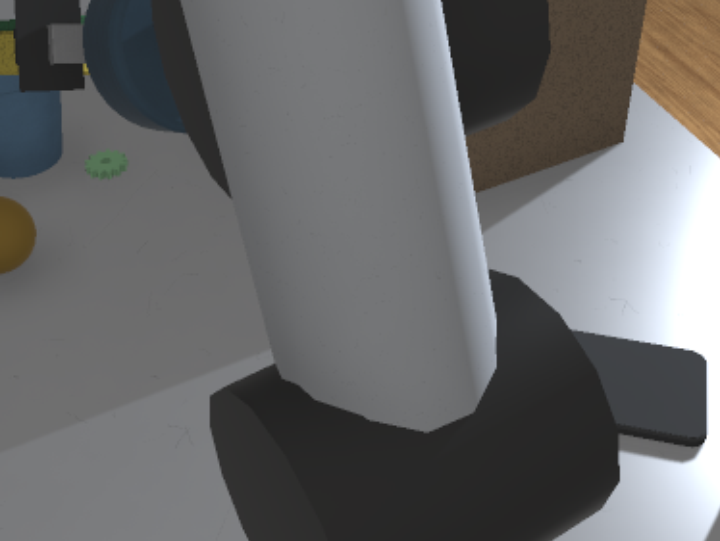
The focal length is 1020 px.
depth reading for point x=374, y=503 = 12.6 inches
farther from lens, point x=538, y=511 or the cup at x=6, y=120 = the cup at x=6, y=120
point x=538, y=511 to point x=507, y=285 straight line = 3.1 inches
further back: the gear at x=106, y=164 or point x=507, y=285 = the gear at x=106, y=164
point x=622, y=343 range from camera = 26.8 inches
